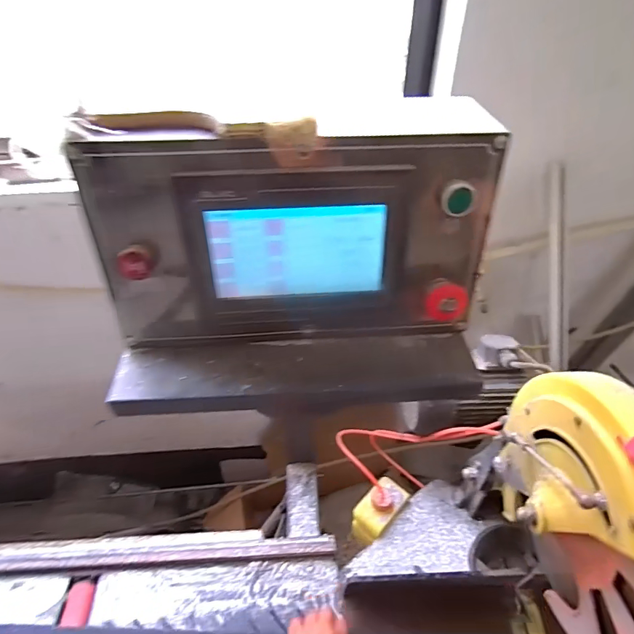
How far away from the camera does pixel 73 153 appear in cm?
33.5

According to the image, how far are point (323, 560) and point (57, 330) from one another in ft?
3.042

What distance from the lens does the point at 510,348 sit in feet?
2.447

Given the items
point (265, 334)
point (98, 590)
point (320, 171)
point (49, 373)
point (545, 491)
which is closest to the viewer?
point (320, 171)

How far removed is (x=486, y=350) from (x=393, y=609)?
1.637ft

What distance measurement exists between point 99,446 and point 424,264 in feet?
4.461

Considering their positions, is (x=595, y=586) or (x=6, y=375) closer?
(x=595, y=586)

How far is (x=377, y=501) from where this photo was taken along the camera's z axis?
2.547 ft

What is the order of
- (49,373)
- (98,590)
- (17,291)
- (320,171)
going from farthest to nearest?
(49,373) → (17,291) → (98,590) → (320,171)

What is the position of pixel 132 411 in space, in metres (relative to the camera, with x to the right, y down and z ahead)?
(-0.182, 0.093, 0.422)

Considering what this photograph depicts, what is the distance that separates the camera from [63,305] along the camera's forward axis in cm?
116.3

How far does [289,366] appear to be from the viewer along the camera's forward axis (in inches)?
17.73

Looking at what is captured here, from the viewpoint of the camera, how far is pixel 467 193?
0.360 meters

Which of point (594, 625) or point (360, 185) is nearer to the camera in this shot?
point (360, 185)

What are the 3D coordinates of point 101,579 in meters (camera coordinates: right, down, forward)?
(-0.365, 0.444, 0.723)

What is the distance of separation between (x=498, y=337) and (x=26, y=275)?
1.095 metres

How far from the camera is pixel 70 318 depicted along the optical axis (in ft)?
3.903

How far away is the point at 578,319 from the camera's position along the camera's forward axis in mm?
1059

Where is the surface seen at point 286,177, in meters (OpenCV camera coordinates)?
(-0.026, -0.116, 0.354)

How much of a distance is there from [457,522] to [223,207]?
69.2 cm

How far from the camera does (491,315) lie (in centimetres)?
91.6

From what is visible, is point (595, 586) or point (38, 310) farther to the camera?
point (38, 310)

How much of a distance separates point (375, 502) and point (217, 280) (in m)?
0.567
